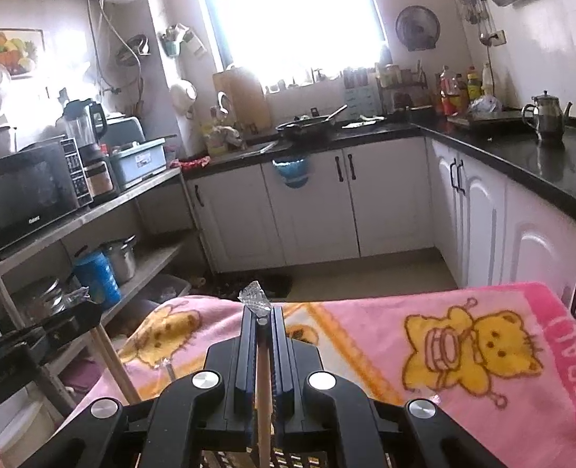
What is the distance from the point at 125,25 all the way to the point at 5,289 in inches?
69.64

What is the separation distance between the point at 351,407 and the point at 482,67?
2.048m

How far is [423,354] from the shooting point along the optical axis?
40.4 centimetres

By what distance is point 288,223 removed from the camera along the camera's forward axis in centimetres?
166.9

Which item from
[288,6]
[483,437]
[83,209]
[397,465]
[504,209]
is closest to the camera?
[397,465]

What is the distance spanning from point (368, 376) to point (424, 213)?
4.256ft

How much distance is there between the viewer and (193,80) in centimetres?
193.2

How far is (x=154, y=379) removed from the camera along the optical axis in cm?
46.2

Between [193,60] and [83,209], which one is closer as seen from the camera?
[83,209]

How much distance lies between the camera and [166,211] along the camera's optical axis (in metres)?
1.732

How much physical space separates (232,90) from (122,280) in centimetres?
138.0

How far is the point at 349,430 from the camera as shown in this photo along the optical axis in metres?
0.061

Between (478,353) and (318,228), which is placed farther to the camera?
(318,228)

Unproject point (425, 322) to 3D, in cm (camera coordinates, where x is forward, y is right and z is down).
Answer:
(46.4, 21.9, 13.8)

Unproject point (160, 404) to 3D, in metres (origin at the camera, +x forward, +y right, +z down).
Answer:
(0.066, -0.030, 0.041)

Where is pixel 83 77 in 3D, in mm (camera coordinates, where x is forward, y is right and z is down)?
(1352, -1094, -862)

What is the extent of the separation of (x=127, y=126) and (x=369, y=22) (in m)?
1.607

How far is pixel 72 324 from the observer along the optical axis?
0.516 feet

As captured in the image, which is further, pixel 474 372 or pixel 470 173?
pixel 470 173

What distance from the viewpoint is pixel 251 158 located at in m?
1.567

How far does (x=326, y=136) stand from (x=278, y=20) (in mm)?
1010

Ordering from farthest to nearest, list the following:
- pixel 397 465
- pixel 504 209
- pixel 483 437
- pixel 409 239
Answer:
pixel 409 239 > pixel 504 209 > pixel 483 437 > pixel 397 465

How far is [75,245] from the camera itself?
127.9 centimetres
